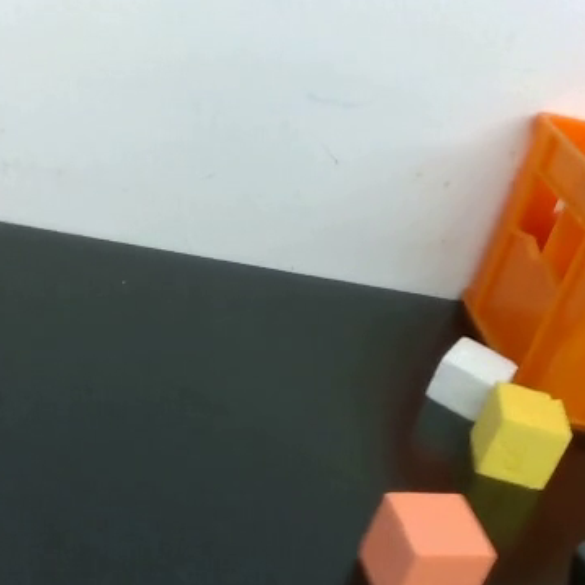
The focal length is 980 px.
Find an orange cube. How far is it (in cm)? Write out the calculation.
Position in the image: (426, 553)
Endpoints: (359, 554), (496, 554)
Apparent size = 496 − 359 = 137 px
Real size ≈ 5.9 cm
Depth = focal length × real size ÷ apparent size = 980 × 5.9 ÷ 137 = 42.2 cm
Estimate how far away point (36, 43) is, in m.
0.539
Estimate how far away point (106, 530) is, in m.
0.401
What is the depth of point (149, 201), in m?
0.598
